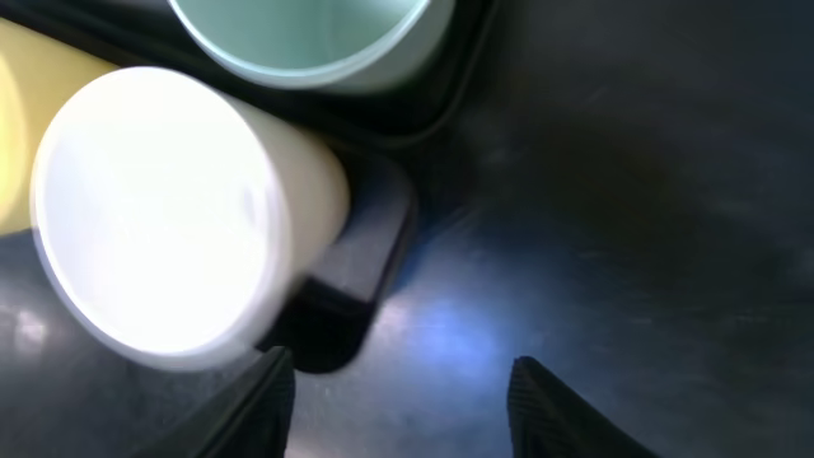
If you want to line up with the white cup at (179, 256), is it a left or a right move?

Left.

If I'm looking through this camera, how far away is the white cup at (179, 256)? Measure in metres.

0.119 m.

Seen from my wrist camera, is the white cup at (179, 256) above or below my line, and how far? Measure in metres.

Up: 0.012 m.

